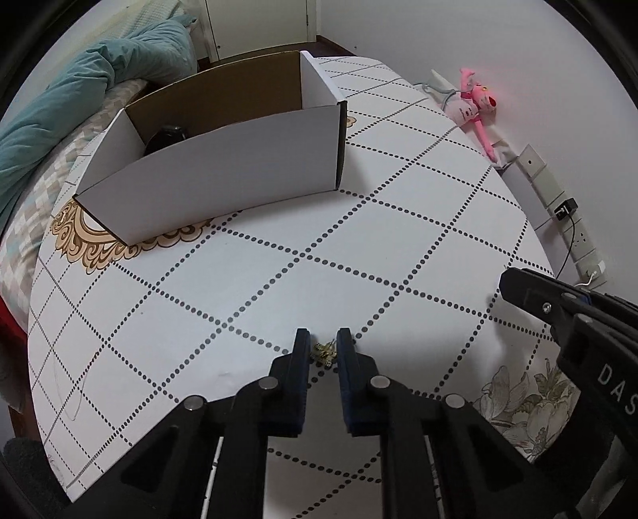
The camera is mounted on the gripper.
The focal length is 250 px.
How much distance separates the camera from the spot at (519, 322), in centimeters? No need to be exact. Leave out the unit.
13

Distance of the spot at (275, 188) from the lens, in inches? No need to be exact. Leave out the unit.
6

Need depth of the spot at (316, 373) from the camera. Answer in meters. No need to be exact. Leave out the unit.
0.12

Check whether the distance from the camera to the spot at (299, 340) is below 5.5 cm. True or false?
False.

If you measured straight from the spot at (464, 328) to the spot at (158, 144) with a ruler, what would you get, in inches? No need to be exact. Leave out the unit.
12

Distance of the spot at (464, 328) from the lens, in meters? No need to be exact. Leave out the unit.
0.13

